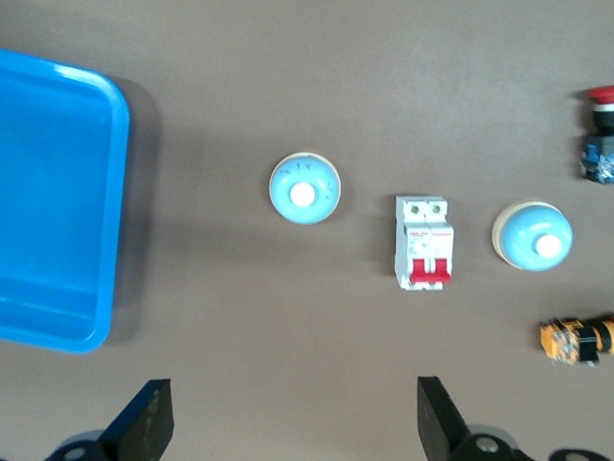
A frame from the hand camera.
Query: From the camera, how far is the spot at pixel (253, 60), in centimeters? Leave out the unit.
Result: 36.0
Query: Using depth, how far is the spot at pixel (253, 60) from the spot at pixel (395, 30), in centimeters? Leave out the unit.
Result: 12.3
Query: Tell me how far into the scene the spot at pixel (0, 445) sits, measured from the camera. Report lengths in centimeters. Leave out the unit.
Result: 48.5
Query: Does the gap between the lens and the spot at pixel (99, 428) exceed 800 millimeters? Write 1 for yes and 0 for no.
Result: 0
